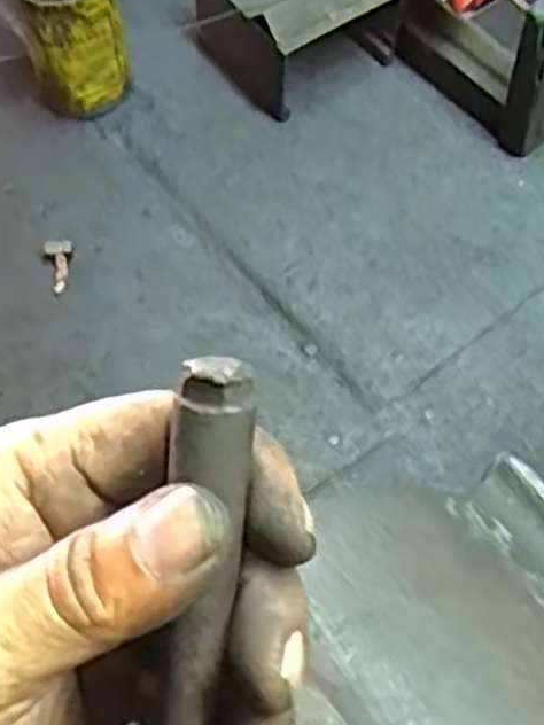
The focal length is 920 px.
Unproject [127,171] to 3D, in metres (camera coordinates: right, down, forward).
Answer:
(-0.109, -0.145, 0.691)

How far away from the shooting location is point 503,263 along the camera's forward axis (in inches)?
26.36

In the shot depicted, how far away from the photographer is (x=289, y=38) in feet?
2.190

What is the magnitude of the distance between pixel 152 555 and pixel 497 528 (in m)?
0.215

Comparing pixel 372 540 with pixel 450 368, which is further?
pixel 450 368

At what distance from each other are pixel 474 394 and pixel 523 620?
32.0 centimetres

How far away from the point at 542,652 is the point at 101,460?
0.176 meters

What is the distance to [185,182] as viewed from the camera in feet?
2.304

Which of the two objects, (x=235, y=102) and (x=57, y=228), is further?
(x=235, y=102)

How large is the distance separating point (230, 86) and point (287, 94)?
0.049 meters

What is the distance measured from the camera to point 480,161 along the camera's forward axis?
71.2 centimetres

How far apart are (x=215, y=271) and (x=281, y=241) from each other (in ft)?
0.176

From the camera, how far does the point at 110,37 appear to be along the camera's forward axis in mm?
666

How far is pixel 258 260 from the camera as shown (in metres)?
0.667

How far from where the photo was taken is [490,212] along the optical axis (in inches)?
27.08

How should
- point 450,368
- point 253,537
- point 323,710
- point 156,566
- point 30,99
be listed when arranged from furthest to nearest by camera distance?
point 30,99 → point 450,368 → point 323,710 → point 253,537 → point 156,566

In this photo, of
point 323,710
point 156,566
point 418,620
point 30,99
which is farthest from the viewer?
point 30,99

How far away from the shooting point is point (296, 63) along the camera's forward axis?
75.1 centimetres

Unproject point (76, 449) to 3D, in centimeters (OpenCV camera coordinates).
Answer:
(-4.3, 1.9, 20.5)

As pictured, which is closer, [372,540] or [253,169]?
[372,540]

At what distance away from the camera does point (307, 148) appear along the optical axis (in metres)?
0.716

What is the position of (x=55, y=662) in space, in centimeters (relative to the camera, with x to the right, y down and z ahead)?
(-4.2, 5.8, 18.2)

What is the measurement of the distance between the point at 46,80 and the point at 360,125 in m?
0.248
